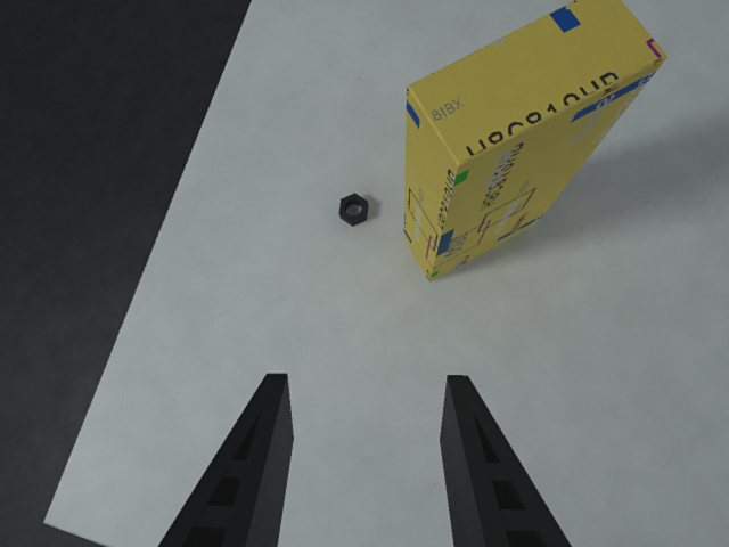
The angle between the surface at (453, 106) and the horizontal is 0 deg.
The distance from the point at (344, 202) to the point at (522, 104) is 193mm.
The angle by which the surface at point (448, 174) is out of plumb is 0 deg.
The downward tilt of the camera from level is 76 deg.
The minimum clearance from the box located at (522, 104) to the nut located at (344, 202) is 30mm.
